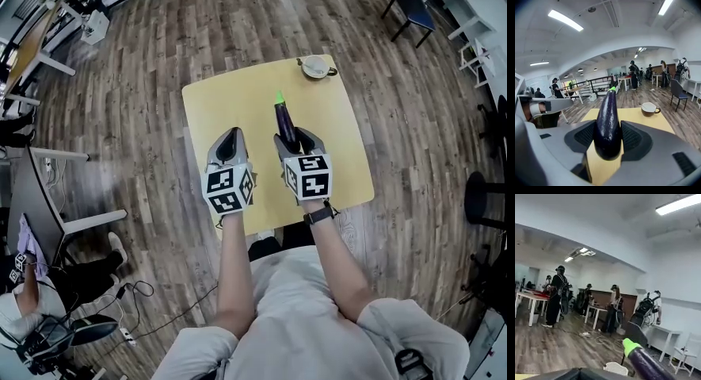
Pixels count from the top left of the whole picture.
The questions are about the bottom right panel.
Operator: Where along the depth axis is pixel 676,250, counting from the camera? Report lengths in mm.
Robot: 3599 millimeters
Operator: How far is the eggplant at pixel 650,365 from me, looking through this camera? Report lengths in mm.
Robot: 154 millimeters
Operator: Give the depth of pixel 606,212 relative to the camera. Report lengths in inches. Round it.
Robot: 128 inches
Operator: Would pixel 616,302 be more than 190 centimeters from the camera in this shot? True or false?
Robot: True
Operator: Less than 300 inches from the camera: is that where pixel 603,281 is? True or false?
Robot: True
